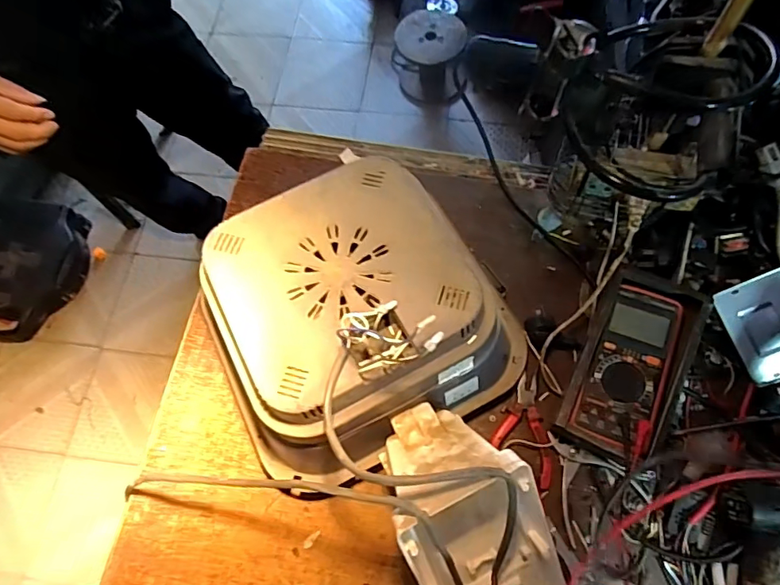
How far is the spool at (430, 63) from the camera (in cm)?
160.7
